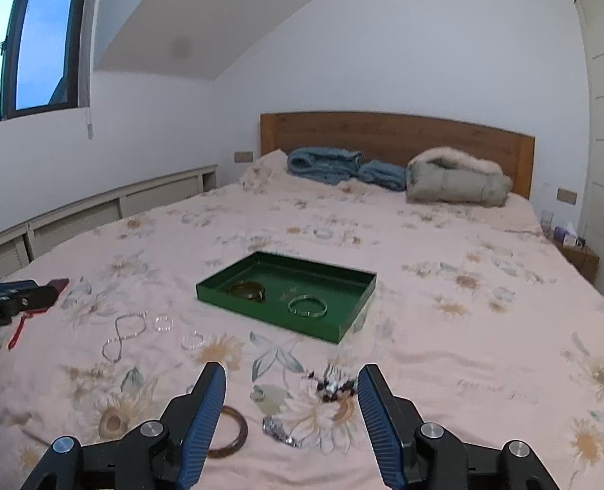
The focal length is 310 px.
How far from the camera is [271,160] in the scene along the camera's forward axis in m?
1.90

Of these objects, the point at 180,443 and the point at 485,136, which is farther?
the point at 485,136

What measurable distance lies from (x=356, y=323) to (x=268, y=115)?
77.37 inches

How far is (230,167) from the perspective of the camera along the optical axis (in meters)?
2.43

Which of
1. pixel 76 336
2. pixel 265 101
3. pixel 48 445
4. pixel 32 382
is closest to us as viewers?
pixel 48 445

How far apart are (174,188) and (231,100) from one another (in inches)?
32.74

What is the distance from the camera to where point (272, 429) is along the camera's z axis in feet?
1.01

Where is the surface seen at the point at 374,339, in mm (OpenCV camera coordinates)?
(117, 148, 469)

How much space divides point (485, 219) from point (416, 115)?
2.891 feet

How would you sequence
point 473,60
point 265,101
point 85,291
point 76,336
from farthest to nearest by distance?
point 265,101
point 473,60
point 85,291
point 76,336

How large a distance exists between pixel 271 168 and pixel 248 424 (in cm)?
167.8

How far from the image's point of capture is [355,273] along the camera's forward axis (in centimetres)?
65.5

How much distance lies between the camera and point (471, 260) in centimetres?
79.8

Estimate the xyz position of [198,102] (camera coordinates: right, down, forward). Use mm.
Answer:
(-767, -1118, 2117)

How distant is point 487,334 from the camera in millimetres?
463

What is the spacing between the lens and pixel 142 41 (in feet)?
4.37

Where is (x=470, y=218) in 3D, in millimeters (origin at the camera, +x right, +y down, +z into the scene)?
(766, -145, 1274)

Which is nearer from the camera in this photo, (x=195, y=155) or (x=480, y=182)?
(x=480, y=182)

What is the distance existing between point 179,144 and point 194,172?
0.27 m

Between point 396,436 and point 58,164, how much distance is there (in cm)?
176.5

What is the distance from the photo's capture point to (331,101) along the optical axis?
1.96 meters

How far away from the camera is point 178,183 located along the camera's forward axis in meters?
2.10

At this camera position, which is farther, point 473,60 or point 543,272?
point 473,60
